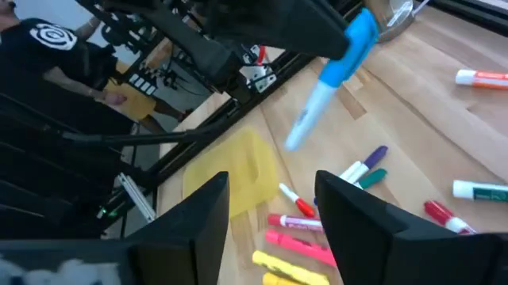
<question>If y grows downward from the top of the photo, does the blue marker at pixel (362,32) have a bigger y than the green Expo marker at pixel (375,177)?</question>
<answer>No.</answer>
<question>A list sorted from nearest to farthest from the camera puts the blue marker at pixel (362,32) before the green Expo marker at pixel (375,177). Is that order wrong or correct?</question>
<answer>Correct.</answer>
